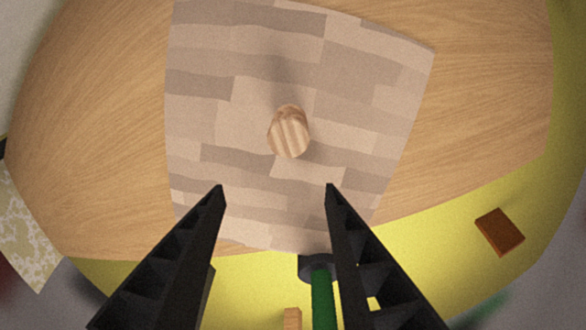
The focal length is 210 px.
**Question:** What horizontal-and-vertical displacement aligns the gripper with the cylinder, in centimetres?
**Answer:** Shift 0.8 centimetres to the right and 0.8 centimetres up.

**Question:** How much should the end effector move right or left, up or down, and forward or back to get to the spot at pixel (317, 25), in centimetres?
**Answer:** Should be 3.9 centimetres to the right, 11.1 centimetres up and 14.5 centimetres forward.

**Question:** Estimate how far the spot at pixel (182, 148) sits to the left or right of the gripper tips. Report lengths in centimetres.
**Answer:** For the spot at pixel (182, 148): 13.9 centimetres to the left.

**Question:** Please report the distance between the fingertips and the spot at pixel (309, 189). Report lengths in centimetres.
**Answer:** 17.7 centimetres from the fingertips.

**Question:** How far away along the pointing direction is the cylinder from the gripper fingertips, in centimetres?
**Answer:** Estimated 8.2 centimetres.

